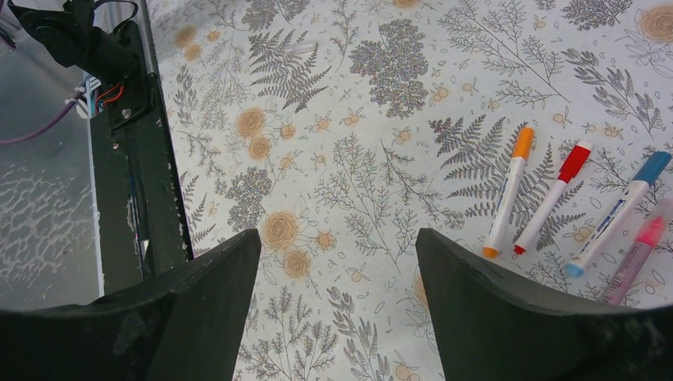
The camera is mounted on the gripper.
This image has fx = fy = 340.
Turning the camera which way, left or right, would fail to move the cap at (526, 134) toward the centre of the frame? Answer: left
If the gripper is at the image centre, which way, left or right, must it move in the image to get away from the cap at (526, 134)? Answer: left
